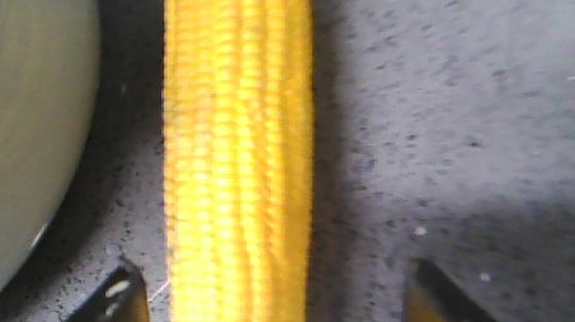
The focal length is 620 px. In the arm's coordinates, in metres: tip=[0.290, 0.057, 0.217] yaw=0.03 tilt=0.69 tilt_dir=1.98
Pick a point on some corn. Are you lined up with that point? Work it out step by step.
Corn: pixel (237, 94)
Going straight down, the gripper lands at: (363, 305)
Offset right in the image ≈ -0.026 m
Offset up in the image ≈ 0.063 m
Image right, in the arm's axes = (cos(yaw), sin(yaw)) = (cos(0.03), sin(0.03)) = (1.000, 0.030)
Image up, in the arm's axes = (-sin(yaw), cos(yaw)) = (-0.030, 1.000)
Move = offset right × image right + offset up × image up = -0.026 × (1.000, 0.030) + 0.063 × (-0.030, 1.000) = (-0.028, 0.062) m
Target = tip + move = (0.290, 0.057) + (-0.028, 0.062) = (0.262, 0.119) m
Length of the move = √((-0.028)² + 0.062²) = 0.068 m
Lined up (within 0.02 m)? 0.068 ≥ 0.02, so no
